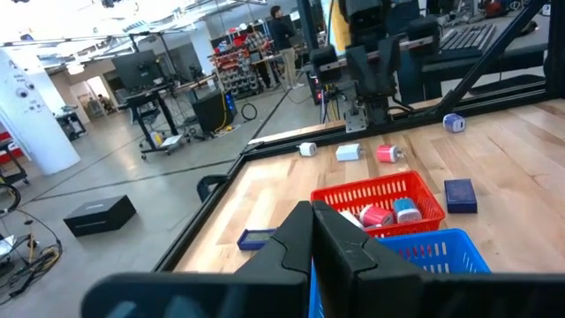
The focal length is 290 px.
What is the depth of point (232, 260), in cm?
43.3
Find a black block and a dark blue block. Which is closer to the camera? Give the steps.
Black block: pixel (101, 216), depth ≈ 254.1 cm
Dark blue block: pixel (460, 193), depth ≈ 39.5 cm
Depths: 39.5 < 254.1
Answer: dark blue block
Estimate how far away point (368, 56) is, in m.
0.437
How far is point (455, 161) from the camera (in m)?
0.498
